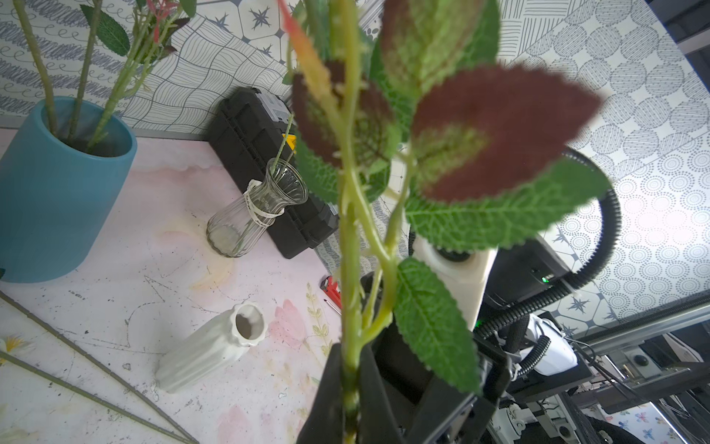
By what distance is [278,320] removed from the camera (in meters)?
0.56

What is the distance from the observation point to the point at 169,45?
9.99 inches

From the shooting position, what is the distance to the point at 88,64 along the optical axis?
225mm

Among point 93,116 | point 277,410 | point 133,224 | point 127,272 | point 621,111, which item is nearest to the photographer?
point 93,116

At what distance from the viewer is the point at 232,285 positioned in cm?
51.0

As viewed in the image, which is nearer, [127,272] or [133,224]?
[127,272]

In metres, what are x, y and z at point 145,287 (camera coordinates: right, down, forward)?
(-0.321, 0.106, 0.390)

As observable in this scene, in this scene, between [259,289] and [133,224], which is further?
[259,289]

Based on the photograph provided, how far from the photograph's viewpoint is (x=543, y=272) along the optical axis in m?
0.17

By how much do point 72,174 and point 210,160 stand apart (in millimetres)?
452

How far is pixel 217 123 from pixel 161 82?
0.16 metres

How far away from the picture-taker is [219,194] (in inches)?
23.92

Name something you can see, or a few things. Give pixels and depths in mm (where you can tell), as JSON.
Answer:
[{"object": "blue vase", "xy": [57, 191], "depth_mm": 226}, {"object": "white ribbed vase", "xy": [214, 350], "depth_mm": 290}, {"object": "glass vase", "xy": [250, 215]}]

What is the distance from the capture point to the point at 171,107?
0.55 m

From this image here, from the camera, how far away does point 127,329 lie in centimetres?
34.8

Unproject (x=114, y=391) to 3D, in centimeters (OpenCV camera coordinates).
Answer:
(-29.3, 20.5, 30.9)

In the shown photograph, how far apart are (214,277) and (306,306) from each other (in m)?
0.24

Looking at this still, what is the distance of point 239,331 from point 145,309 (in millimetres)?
182
